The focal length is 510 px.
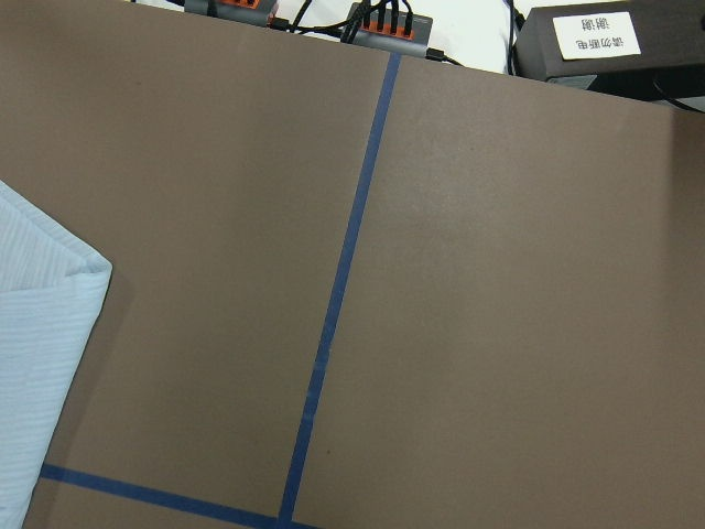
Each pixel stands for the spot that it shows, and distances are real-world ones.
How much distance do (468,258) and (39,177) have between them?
366 mm

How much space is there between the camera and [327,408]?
0.387 meters

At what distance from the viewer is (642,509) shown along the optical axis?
374 millimetres

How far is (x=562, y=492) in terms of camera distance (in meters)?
0.376

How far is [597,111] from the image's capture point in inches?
17.67

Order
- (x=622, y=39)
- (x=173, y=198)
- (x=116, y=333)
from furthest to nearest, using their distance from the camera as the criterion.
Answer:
1. (x=622, y=39)
2. (x=173, y=198)
3. (x=116, y=333)

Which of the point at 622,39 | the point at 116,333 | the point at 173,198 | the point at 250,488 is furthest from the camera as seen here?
the point at 622,39

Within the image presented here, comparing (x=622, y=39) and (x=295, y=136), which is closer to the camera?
(x=295, y=136)

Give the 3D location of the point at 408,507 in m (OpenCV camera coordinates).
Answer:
(0.040, 0.179, 0.372)

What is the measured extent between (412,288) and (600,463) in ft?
0.629

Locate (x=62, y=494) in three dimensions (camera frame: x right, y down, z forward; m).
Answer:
(-0.213, 0.169, 0.370)

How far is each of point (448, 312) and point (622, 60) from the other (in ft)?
1.046

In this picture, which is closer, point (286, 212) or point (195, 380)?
point (195, 380)

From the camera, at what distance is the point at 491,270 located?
1.360ft

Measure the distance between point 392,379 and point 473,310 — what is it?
85 mm

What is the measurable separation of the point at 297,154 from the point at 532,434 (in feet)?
0.960

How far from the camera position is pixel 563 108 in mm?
449

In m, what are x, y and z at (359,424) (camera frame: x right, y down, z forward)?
(0.004, 0.122, 0.385)

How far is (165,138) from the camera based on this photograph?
438mm

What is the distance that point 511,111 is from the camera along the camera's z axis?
44.8 cm

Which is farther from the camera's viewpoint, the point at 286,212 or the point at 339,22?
the point at 339,22

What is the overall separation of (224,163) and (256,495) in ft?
0.868

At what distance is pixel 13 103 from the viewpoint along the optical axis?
44.4 centimetres
